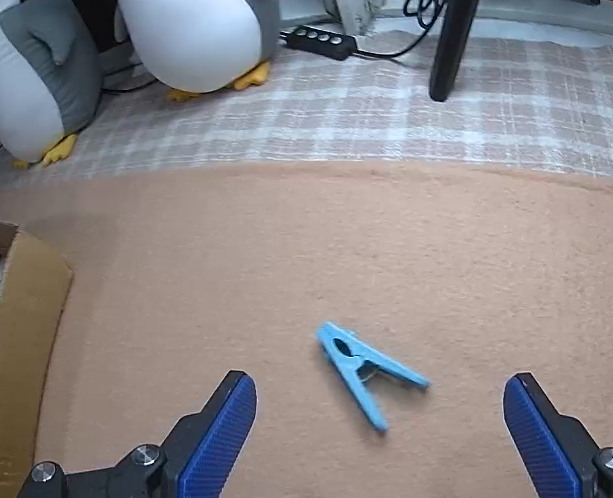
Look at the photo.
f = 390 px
**So how far away from us is the spot at pixel (217, 161) in this picture (m)?**
approx. 0.276 meters

**Tell me which of the spot at pixel (133, 57) and the spot at pixel (439, 304) sits nearer to the lens.**
the spot at pixel (439, 304)

**How far back from the lens is the spot at pixel (414, 35) (m)?**
approx. 0.277 meters

**How much farther off is the spot at pixel (88, 293) than the spot at pixel (278, 422) (m)?**
approx. 0.085 meters

**The spot at pixel (557, 215) is how far from the spot at pixel (414, 35) (m)?**
approx. 0.194 meters

**How much distance separates the camera from the spot at pixel (557, 215) (m)?**
approx. 0.175 meters

**Tell me the distance between the spot at pixel (278, 422) and the spot at pixel (88, 293). Answer in m.**
approx. 0.181 meters

**Please determine how far apart the spot at pixel (133, 57) and the spot at pixel (439, 304) are. Answer in m.**
approx. 0.446 meters

